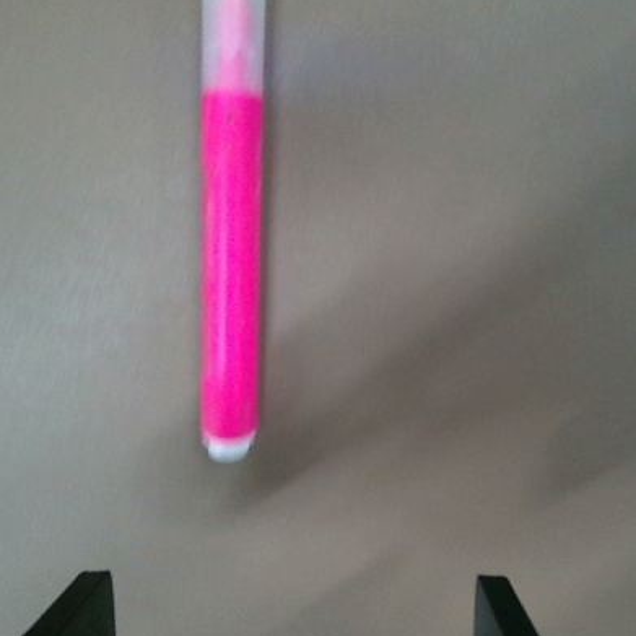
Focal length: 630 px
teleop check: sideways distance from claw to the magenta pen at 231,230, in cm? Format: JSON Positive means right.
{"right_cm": -1.8}
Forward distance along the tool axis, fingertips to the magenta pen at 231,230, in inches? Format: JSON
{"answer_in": 0.6}
